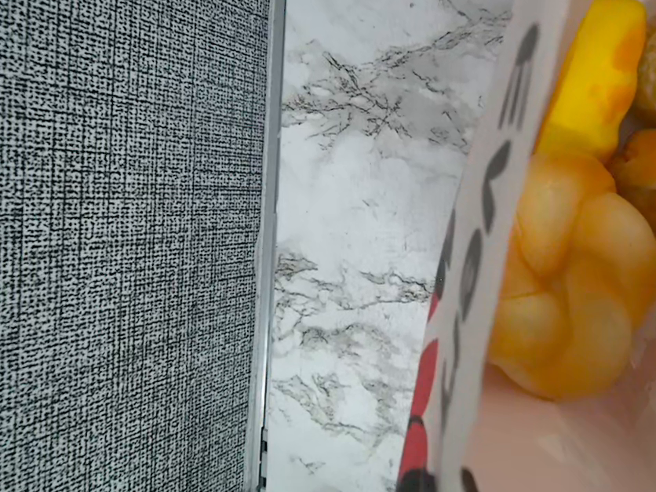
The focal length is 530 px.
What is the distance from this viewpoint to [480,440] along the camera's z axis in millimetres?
170

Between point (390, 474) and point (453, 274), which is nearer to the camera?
point (453, 274)

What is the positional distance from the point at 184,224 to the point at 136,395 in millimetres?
122

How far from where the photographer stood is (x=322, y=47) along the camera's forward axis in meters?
0.382

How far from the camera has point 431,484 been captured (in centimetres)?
8.3

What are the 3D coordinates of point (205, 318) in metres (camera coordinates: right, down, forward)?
(-0.096, 0.055, 0.473)

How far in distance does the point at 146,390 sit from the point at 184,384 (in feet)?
0.109

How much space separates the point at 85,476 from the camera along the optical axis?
1.351 feet

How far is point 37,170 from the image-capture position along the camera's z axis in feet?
1.173

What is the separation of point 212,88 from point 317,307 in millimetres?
190

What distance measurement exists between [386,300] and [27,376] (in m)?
0.226

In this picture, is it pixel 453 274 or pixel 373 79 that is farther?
pixel 373 79

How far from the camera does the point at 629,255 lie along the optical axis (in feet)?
0.554

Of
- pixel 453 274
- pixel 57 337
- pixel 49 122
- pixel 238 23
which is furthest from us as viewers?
pixel 238 23

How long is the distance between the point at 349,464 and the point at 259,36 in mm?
339

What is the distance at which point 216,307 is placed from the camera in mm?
480

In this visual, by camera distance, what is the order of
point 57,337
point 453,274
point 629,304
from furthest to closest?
point 57,337
point 629,304
point 453,274

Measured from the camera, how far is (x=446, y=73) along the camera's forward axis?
329 millimetres

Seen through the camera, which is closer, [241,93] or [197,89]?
[197,89]

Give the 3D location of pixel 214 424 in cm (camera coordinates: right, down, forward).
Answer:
(-9.1, 14.2, 49.5)

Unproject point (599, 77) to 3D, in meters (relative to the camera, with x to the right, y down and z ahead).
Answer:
(0.104, -0.060, 0.181)

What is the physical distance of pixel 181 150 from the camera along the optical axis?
0.433m

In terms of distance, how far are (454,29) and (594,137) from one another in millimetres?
166
